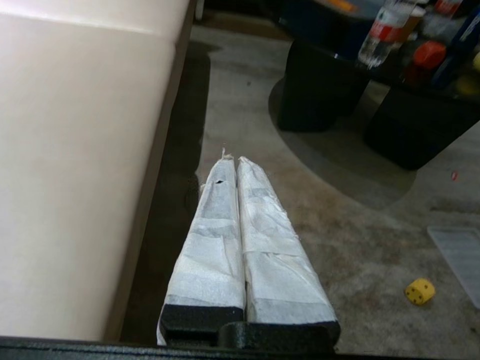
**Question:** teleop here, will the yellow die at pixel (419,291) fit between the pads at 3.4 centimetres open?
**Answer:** no

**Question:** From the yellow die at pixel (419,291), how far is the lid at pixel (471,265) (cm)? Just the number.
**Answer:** 29.0

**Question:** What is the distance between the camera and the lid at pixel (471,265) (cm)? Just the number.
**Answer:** 97.1

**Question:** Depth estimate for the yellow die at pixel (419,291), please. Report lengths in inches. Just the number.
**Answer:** 32.7

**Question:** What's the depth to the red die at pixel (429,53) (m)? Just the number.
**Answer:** 0.816

